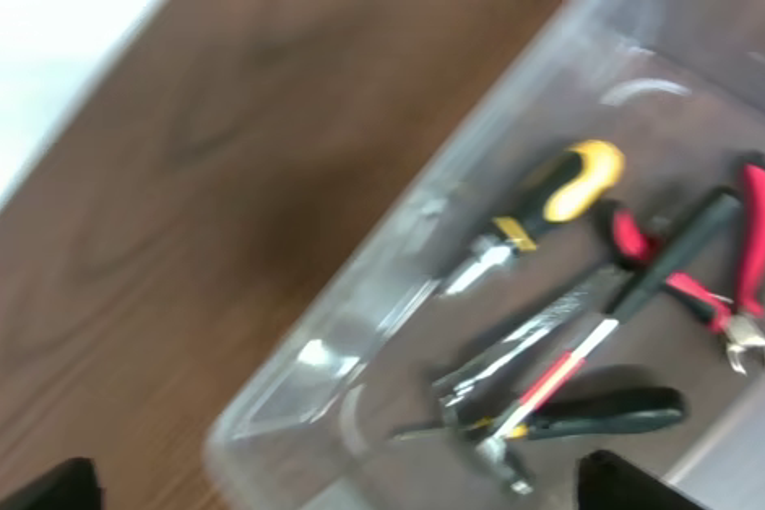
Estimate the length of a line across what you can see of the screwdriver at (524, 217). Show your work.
Actual size ≈ 10.7 cm
Edges: (453, 271), (616, 148)
Apparent size = √((616 − 453)² + (271 − 148)²) = 204 px
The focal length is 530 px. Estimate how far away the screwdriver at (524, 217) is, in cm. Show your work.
Distance from the camera = focal length × actual size ÷ apparent size = 530 × 10.7 ÷ 204 = 27.8 cm
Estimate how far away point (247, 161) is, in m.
0.360
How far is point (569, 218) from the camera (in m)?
0.281
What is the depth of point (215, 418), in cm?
34.3
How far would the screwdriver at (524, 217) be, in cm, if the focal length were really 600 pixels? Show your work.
Distance from the camera = focal length × actual size ÷ apparent size = 600 × 10.7 ÷ 204 = 31.5 cm
